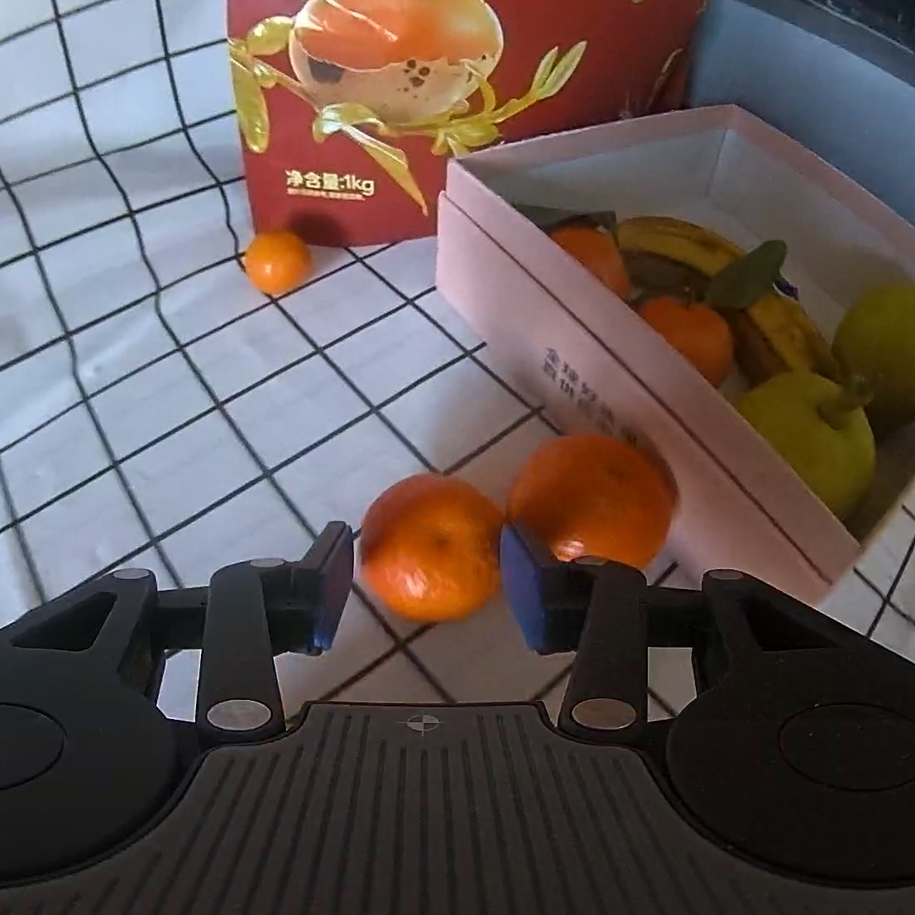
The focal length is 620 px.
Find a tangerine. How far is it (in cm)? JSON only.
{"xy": [429, 535], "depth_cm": 16.0}
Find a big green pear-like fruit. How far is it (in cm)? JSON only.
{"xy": [816, 423], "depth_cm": 15.1}
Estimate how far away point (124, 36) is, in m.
0.22
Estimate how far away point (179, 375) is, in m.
0.24
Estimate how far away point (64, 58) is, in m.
0.21
